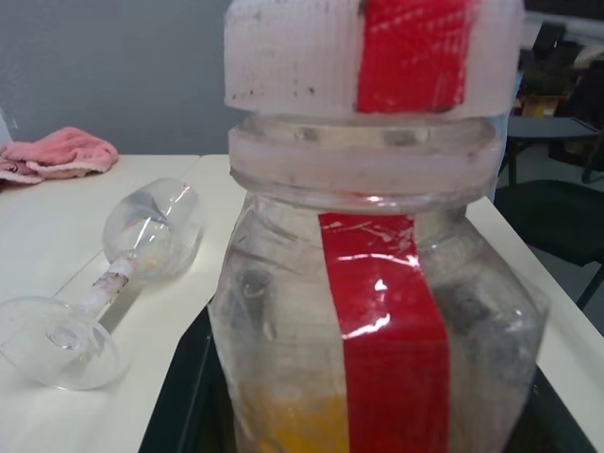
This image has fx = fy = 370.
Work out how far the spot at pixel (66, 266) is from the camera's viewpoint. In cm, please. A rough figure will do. 34
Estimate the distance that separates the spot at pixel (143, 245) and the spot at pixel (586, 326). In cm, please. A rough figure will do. 32
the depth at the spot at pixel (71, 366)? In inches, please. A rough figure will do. 9
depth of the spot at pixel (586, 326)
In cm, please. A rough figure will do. 25
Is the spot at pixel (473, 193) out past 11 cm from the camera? No.
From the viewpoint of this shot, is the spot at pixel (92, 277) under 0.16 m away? No.
